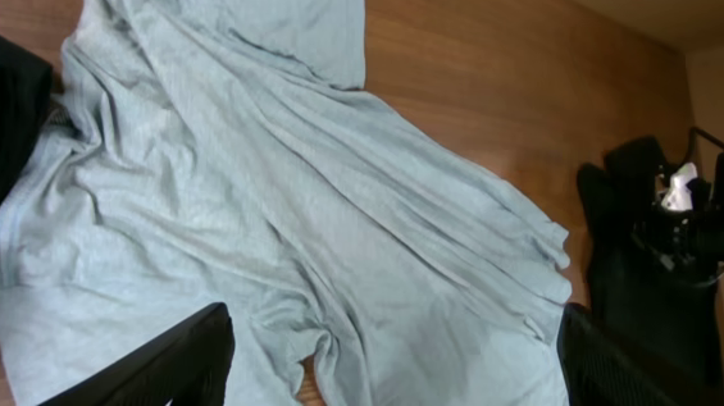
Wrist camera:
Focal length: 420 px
1. How far forward is the shirt at pixel (309,201), measured from the fingertips along where the gripper points? Roughly is fine.
27 cm
2. Should the hand be moved left or right to match up with the shirt at pixel (309,201)?
Left
